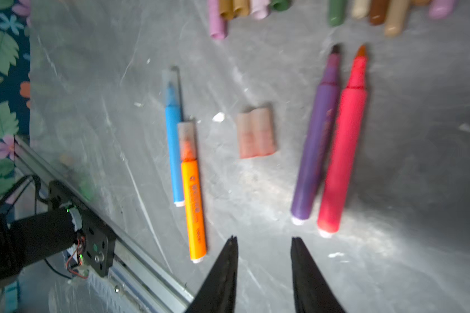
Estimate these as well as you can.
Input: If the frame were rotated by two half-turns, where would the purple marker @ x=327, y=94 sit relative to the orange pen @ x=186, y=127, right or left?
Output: right
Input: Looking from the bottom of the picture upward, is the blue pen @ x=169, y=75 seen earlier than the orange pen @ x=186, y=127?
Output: no
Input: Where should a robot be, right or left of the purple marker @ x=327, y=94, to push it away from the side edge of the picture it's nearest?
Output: right
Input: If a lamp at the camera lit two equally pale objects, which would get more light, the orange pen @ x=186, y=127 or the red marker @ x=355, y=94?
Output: the red marker
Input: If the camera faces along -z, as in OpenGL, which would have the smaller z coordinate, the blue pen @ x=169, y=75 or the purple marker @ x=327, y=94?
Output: the blue pen
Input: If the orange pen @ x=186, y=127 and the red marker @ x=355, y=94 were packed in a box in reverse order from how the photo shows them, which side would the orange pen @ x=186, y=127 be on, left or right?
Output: right
